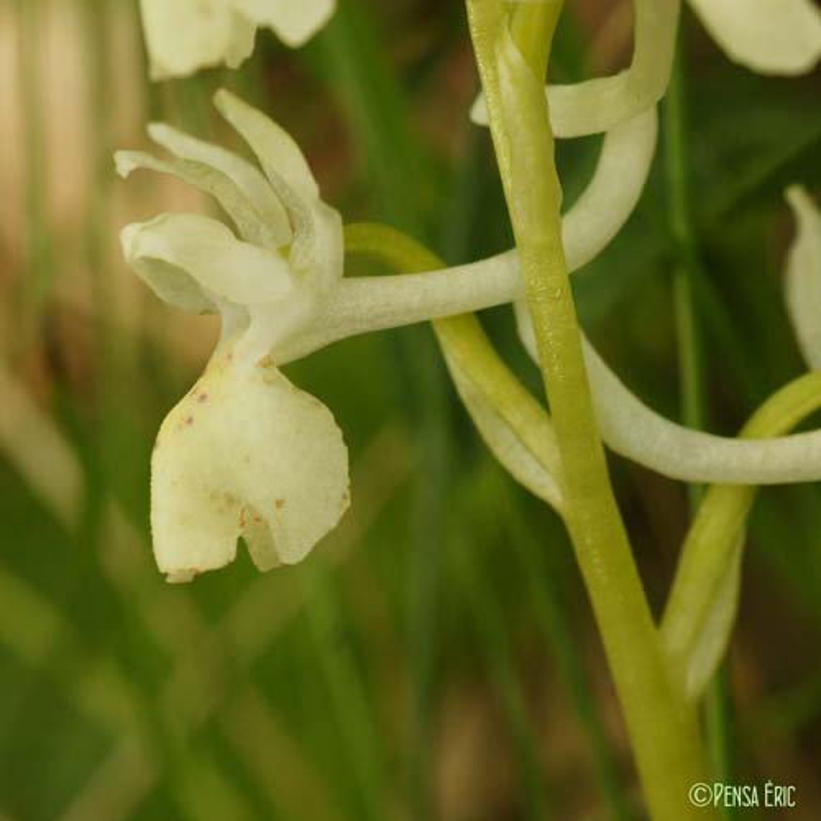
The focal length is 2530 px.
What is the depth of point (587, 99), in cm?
10.9
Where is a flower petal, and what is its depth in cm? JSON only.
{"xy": [245, 472], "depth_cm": 10.8}
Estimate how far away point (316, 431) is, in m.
0.108
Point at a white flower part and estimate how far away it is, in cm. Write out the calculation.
Pixel: (242, 388)
Edge pixels: (232, 99), (261, 568)
Span in pixels = √((261 − 232)² + (568 − 99)²) = 470 px
Physical span ≈ 2.0 cm
Distance from the camera = focal length × physical span / span in pixels = 2530 × 2.0 / 470 = 10.8 cm
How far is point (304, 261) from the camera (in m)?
0.112
